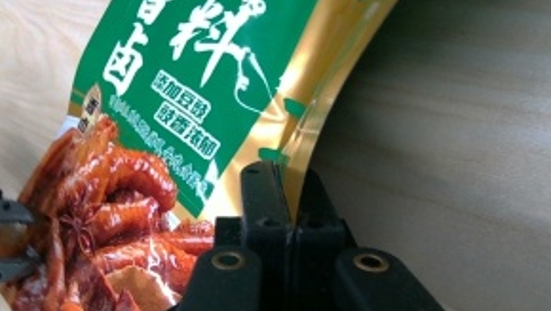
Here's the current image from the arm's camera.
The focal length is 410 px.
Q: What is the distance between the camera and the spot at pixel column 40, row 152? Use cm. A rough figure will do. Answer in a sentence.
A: The range from the camera to the spot at pixel column 40, row 152 is 19 cm.
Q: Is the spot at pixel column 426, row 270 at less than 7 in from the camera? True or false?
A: true
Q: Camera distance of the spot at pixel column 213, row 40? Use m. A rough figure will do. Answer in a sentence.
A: Seen from the camera, the spot at pixel column 213, row 40 lies at a depth of 0.12 m.
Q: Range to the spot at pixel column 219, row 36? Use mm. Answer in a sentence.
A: From the lens, the spot at pixel column 219, row 36 is about 120 mm away.
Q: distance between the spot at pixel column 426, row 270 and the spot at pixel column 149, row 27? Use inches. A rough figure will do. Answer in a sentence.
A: Measured point to point, the spot at pixel column 426, row 270 and the spot at pixel column 149, row 27 are 4 in apart.
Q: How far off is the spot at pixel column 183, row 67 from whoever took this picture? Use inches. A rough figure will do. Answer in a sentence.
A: The spot at pixel column 183, row 67 has a depth from the camera of 5 in.
